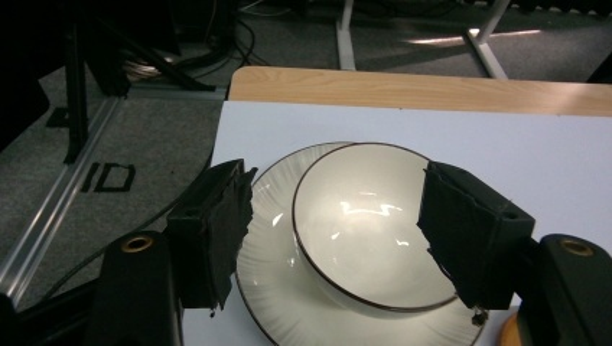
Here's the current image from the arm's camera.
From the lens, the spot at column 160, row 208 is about 94.7 cm away.
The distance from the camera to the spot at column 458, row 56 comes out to 158.4 cm.
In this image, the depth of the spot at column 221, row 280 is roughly 7.7 cm.
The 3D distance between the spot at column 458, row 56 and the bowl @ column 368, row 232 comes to 164.7 cm.
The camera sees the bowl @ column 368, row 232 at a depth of 25.0 cm.
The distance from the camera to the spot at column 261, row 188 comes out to 24.4 cm.
